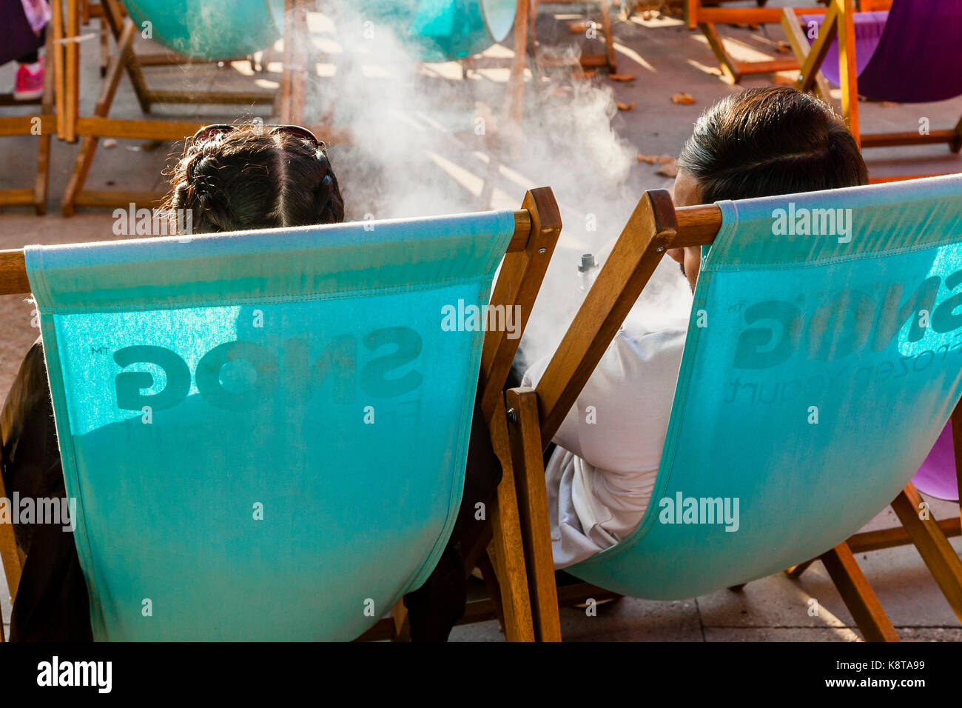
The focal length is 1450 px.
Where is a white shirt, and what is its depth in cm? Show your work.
Pixel: (610, 443)
Edges: (566, 566), (650, 332)
Span in pixels = √((650 − 566)² + (566 − 332)²) = 249 px
Actual span ≈ 30.0 cm
Distance from the camera = focal length × actual span ÷ span in pixels = 1450 × 30.0 ÷ 249 = 174.7 cm
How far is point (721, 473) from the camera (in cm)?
170.6
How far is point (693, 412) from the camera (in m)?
1.646
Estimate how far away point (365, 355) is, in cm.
152.1
